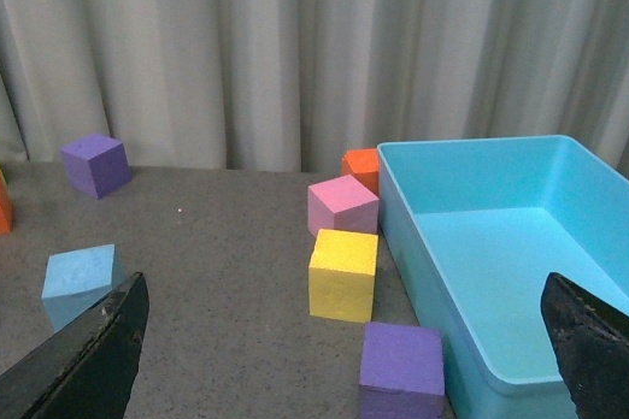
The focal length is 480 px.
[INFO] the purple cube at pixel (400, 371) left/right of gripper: right
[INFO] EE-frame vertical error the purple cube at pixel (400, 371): 22 centimetres down
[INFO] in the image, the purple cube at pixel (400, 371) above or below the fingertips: below
